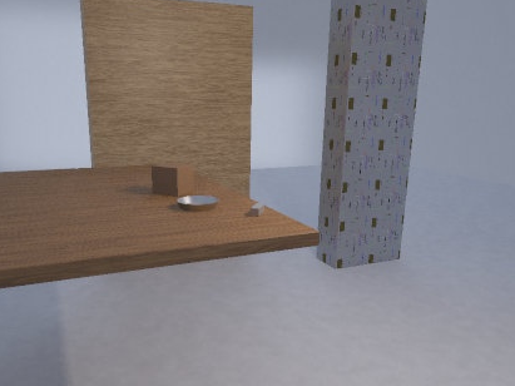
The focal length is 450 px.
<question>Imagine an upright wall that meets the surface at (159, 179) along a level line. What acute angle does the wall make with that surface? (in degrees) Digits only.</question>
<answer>0</answer>
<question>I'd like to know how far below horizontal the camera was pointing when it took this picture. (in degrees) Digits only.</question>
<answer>12</answer>
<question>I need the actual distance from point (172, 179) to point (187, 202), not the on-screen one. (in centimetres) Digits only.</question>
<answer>10.9</answer>
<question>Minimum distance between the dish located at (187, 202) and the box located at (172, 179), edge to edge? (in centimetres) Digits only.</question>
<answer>8.0</answer>
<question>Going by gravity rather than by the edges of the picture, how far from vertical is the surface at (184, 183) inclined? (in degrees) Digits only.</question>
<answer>0</answer>
